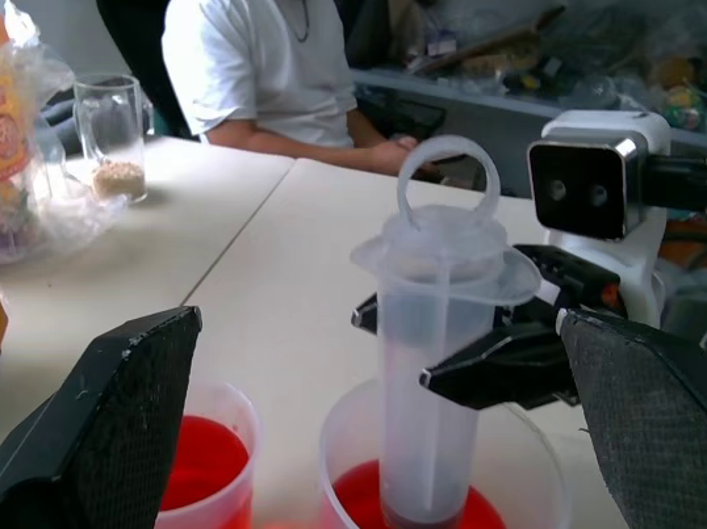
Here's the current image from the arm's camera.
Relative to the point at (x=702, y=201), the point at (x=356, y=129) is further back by 89.6 cm.
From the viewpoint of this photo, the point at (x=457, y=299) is 15.8 cm away.
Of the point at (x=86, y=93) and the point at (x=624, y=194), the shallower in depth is the point at (x=624, y=194).
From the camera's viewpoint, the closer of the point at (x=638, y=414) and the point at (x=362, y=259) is the point at (x=638, y=414).
